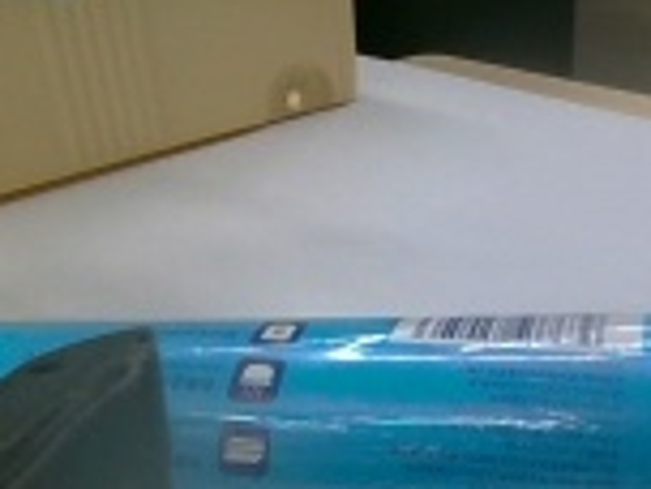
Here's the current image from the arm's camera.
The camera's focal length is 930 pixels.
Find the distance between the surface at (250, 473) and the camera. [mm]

Depth: 215 millimetres.

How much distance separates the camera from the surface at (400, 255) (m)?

0.397 metres, roughly.

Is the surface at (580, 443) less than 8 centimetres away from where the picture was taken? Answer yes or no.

no

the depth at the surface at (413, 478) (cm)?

The camera is 20.5 centimetres from the surface at (413, 478).

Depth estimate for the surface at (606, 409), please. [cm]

It's about 19.5 centimetres away.

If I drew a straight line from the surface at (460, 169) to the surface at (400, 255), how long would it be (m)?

It comes to 0.102 metres.

